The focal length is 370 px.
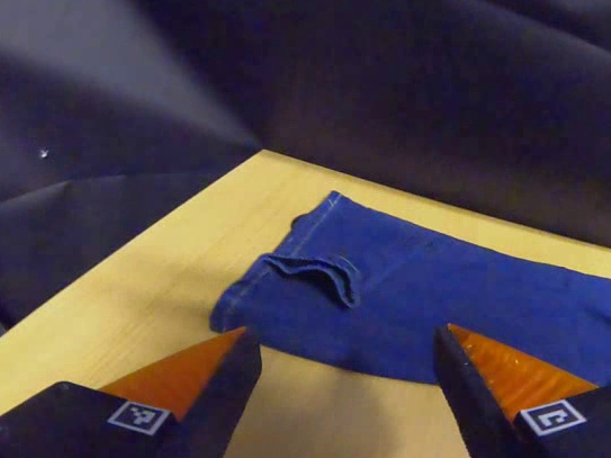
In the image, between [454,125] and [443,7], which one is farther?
[454,125]

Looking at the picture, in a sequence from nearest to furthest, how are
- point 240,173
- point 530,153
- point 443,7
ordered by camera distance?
point 443,7 < point 530,153 < point 240,173

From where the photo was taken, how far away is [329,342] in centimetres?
27.0

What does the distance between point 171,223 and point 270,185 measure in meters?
0.129

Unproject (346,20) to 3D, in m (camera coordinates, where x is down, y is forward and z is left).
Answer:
(-0.206, 0.265, -0.031)

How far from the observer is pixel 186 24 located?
0.316m

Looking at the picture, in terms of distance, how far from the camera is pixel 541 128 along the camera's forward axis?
0.278 metres

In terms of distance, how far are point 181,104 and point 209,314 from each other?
0.920ft

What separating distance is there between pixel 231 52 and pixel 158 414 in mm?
368

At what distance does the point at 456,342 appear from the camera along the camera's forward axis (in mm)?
132

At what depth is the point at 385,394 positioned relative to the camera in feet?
0.782

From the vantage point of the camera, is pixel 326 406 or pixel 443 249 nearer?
pixel 326 406

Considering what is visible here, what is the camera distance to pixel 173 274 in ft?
1.041

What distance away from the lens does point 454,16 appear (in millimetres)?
225

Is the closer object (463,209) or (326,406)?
(326,406)

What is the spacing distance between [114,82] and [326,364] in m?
0.412

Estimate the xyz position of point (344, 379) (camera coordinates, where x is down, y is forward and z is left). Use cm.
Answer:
(12.9, 24.8, -2.5)

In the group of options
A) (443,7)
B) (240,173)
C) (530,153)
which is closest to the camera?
(443,7)

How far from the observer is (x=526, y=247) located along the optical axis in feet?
1.192

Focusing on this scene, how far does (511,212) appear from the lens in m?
0.382

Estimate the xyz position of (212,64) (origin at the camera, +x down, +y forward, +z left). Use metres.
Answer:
(-0.201, 0.353, 0.110)

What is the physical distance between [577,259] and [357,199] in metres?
0.289

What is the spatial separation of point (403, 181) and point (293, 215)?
13.9cm
